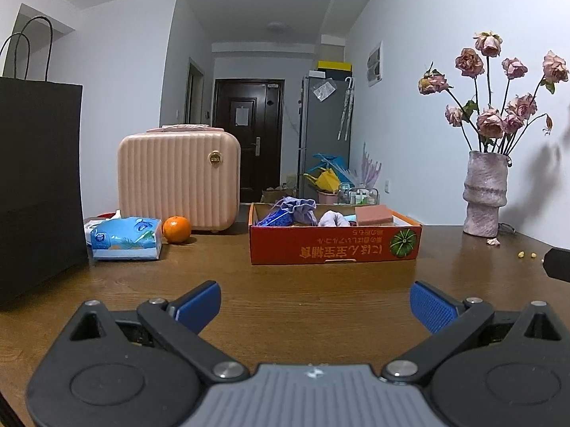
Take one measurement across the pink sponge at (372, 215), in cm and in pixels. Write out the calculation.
True size ≈ 7.5 cm
Endpoints: (355, 215), (392, 215)
Size in pixels = 392 - 355 = 37 px
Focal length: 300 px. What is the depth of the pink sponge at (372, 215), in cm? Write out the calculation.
Depth = focal length * true size / size in pixels = 300 * 7.5 / 37 = 60.8 cm
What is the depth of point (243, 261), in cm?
52.1
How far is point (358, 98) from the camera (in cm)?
296.2
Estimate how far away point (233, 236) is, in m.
0.667
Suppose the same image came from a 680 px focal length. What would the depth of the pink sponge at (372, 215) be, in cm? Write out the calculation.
Depth = focal length * true size / size in pixels = 680 * 7.5 / 37 = 137.8 cm
